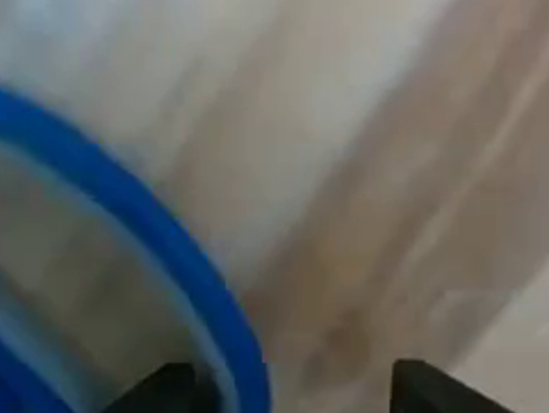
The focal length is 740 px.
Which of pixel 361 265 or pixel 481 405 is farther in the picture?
pixel 361 265

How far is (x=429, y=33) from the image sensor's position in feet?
0.353

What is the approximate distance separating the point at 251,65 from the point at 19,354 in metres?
0.053

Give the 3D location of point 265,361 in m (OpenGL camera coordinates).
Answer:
(-0.002, -0.024, -0.113)

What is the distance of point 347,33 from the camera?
4.18 inches

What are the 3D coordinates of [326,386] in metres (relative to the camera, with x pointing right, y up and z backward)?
(0.008, -0.028, -0.115)

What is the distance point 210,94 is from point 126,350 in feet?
0.130

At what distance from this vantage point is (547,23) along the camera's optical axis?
0.110 m

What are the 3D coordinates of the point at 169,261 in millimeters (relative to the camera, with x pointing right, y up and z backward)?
(-15, -8, -104)

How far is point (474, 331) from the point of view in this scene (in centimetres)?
11.7

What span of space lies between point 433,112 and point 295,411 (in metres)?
0.050

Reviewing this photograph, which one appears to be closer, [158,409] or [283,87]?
[158,409]

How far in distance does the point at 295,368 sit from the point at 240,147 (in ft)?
0.116

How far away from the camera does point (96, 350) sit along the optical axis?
0.356 feet

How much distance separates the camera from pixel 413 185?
11.1 centimetres

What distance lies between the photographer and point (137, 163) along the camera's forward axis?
0.346 ft

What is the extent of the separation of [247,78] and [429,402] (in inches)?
1.97

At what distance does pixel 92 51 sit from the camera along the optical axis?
0.102m

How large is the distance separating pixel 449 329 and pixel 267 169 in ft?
0.126

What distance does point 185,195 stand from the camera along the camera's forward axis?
0.352 ft
